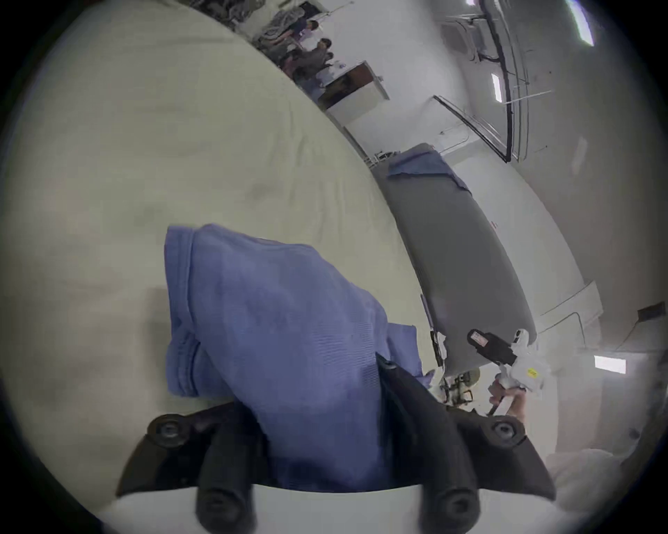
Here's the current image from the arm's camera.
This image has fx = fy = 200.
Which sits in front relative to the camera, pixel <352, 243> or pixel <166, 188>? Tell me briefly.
Closer: pixel <166, 188>
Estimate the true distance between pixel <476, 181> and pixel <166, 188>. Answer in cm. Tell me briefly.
Looks like 853.8 cm.
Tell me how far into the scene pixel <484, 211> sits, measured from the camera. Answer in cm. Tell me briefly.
The depth is 546.1 cm.
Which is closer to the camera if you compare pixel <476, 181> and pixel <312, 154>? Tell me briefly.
Looks like pixel <312, 154>.
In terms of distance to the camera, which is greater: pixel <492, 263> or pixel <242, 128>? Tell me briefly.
Pixel <492, 263> is further.
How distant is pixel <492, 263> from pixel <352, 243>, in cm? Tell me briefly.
Estimated: 79.4 cm.
